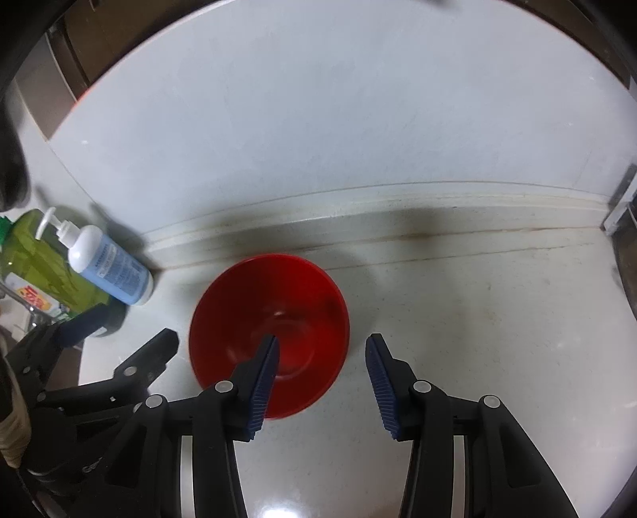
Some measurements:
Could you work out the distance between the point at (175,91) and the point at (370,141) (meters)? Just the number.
0.156
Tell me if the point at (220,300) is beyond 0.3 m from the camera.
no
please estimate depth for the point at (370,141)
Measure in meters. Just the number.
0.170
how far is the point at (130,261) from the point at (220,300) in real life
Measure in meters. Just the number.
0.172
